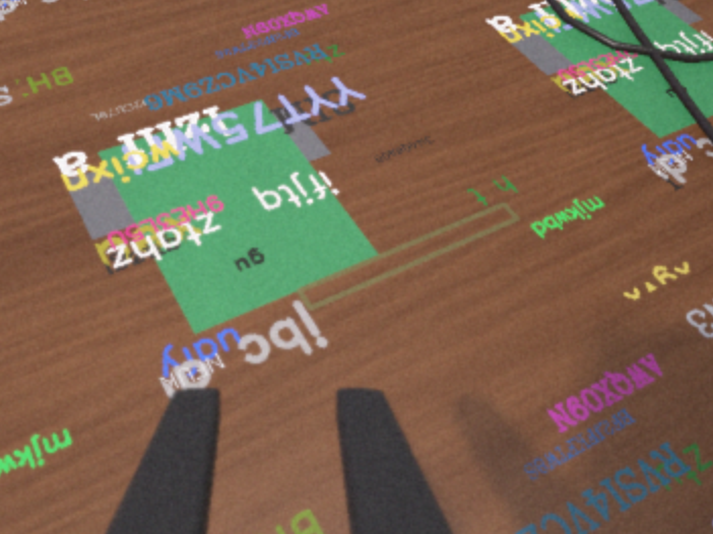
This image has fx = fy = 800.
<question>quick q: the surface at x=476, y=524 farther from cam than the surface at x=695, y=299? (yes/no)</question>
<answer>No.</answer>
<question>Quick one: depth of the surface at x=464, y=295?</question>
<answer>20.8cm.</answer>
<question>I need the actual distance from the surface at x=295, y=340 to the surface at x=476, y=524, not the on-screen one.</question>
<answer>Somewhere around 5.6cm.</answer>
